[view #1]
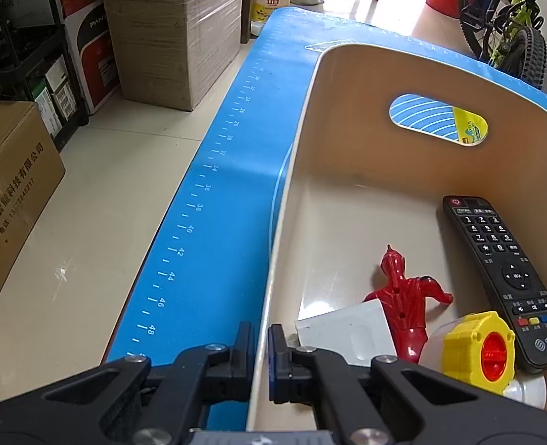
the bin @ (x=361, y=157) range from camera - 28.2 centimetres
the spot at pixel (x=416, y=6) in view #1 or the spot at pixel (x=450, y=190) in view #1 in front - the spot at pixel (x=450, y=190) in view #1
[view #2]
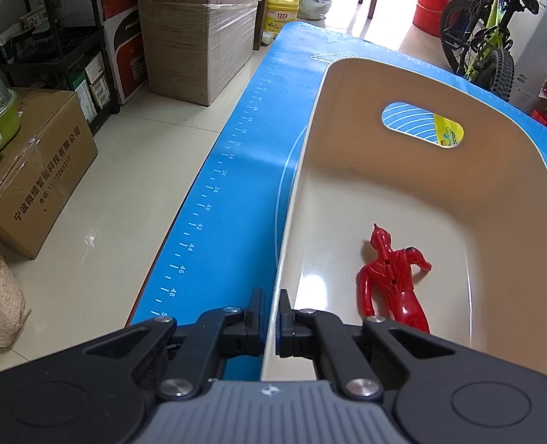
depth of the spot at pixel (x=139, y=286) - 67.0 centimetres
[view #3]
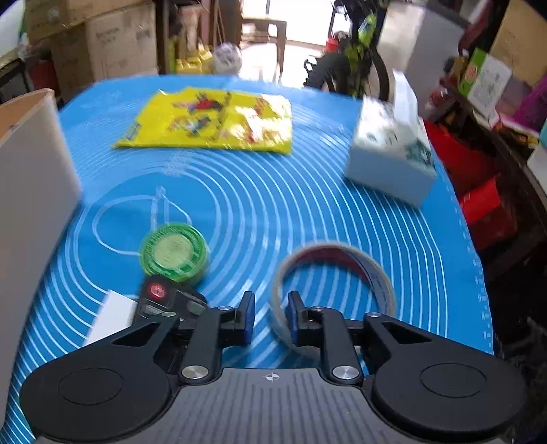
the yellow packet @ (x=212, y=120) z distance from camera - 28.8 centimetres
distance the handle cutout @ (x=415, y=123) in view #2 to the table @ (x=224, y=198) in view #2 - 26.6 centimetres
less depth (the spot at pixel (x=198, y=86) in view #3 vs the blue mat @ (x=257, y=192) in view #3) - the blue mat @ (x=257, y=192) in view #3
